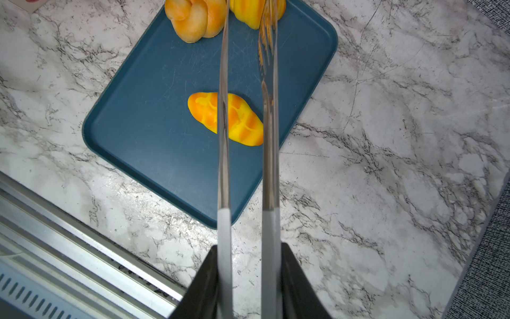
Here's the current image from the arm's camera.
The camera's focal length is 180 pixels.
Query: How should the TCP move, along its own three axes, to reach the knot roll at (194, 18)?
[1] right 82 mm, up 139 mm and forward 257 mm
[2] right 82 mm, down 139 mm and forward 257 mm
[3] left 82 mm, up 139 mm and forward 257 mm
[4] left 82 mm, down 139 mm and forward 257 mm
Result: 3
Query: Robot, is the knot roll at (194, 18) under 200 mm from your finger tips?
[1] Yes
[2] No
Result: 2
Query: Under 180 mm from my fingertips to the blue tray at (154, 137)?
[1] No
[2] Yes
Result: 1
